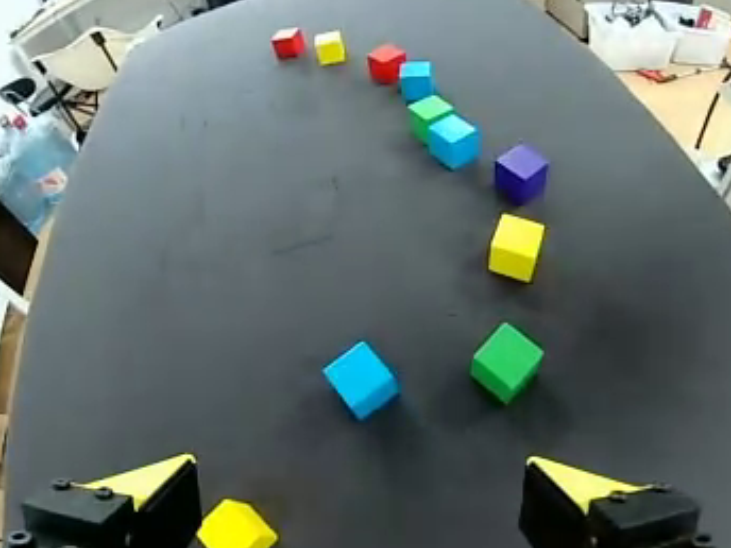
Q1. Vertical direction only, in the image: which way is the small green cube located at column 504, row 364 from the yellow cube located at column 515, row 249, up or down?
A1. down

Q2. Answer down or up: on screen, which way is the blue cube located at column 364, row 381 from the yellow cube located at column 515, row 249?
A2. down

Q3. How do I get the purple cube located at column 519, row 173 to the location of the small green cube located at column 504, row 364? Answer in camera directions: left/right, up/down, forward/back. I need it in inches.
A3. 1.4 in left, 5.1 in down and 2.6 in back

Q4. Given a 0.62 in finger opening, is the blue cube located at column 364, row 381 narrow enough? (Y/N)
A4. N

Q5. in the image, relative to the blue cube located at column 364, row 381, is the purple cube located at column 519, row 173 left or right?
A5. right

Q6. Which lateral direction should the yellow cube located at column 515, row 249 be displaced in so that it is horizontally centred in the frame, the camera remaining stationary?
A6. left

